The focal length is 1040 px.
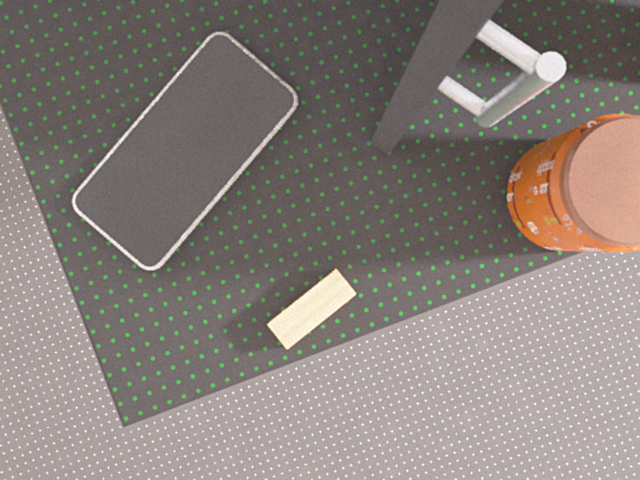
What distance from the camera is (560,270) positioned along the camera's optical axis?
1574 mm

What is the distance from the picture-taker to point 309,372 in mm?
1573

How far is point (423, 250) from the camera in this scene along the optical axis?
2.223 feet

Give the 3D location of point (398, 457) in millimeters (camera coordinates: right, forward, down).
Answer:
(119, 1572, 330)

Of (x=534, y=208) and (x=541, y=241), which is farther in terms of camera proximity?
(x=541, y=241)

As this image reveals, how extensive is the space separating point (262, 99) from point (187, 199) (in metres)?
0.081

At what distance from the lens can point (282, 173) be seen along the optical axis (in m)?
0.678

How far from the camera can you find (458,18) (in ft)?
0.942

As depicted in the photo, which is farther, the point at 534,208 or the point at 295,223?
the point at 295,223

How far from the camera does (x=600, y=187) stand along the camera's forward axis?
1.723ft

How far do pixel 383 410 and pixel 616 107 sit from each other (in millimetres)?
964

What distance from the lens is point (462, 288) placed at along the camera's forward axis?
26.66 inches

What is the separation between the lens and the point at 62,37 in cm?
67.8

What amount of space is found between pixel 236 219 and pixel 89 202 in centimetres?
9.5

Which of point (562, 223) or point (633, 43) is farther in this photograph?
point (633, 43)

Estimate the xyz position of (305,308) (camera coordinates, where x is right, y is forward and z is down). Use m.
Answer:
(-0.009, 0.658, 0.043)

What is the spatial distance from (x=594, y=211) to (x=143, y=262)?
292mm
